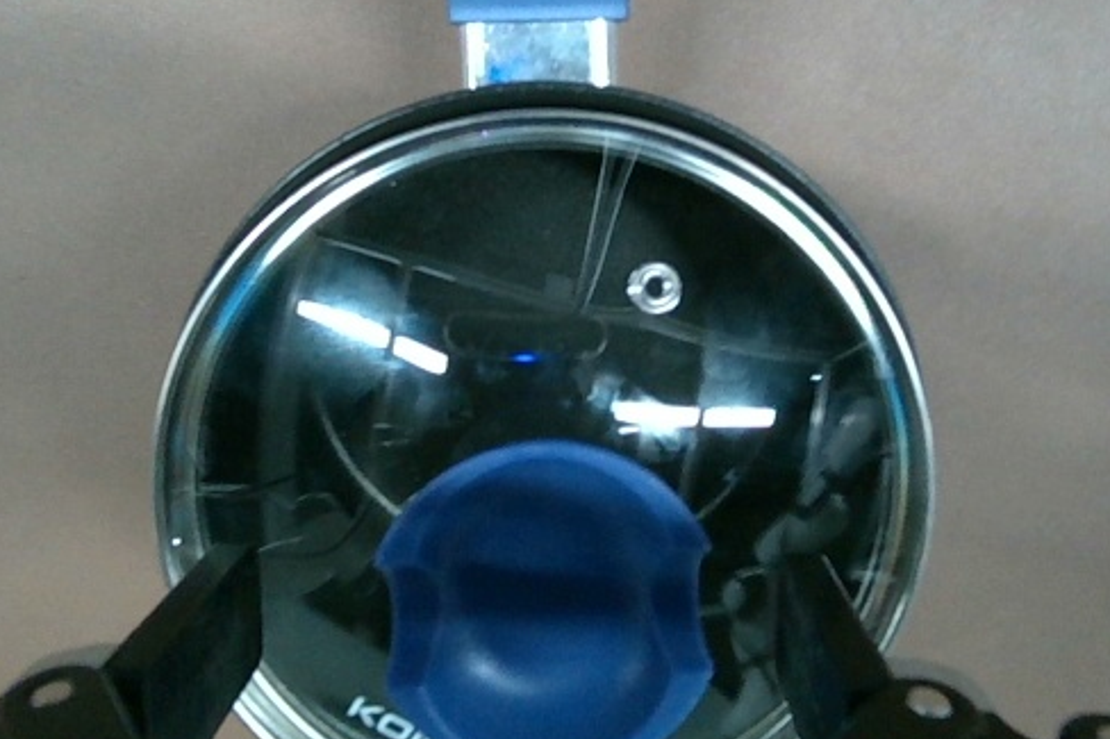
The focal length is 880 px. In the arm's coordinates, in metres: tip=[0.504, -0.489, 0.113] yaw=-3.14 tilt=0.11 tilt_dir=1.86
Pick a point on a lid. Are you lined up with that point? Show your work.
Lid: at (510, 269)
Where the gripper would land: (520, 602)
Gap right in the picture: about -0.001 m
Gap up in the picture: about 0.058 m
Picture right, in the arm's axes = (cos(yaw), sin(yaw)) = (cos(-3.14), sin(-3.14)) = (-1.000, -0.002)
Picture up, in the arm's axes = (-sin(yaw), cos(yaw)) = (0.002, -1.000)
Move = gap right * picture right + gap up * picture up = -0.001 * (-1.000, -0.002) + 0.058 * (0.002, -1.000) = (0.001, -0.058) m
Target = tip + move = (0.504, -0.489) + (0.001, -0.058) = (0.505, -0.547) m
Distance to move = sqrt(0.001^2 + (-0.058)^2) = 0.058 m
Lined up (within 0.02 m)? 0.058 >= 0.02, so no
